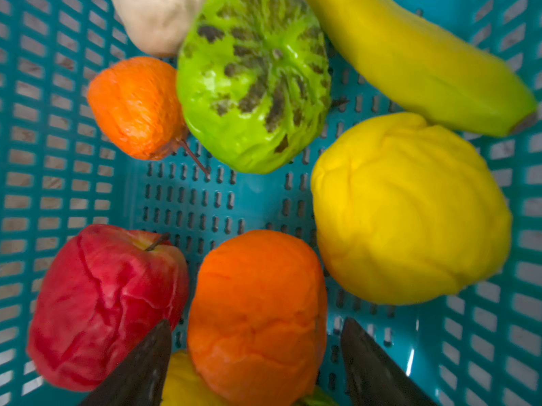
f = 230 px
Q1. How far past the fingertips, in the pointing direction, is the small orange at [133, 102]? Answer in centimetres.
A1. about 5 cm

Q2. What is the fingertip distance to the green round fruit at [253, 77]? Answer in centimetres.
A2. about 9 cm

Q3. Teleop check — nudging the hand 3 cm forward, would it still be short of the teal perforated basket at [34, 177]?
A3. yes

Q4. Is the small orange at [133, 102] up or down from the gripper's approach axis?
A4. up

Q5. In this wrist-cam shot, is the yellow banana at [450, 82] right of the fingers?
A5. yes

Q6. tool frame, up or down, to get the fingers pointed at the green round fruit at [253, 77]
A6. up

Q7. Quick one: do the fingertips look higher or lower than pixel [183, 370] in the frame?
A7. higher

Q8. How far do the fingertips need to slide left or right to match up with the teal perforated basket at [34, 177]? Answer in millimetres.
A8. left by 114 mm

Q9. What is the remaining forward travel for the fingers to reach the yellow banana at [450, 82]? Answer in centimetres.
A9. about 3 cm

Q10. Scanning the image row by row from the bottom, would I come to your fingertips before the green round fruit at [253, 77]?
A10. yes

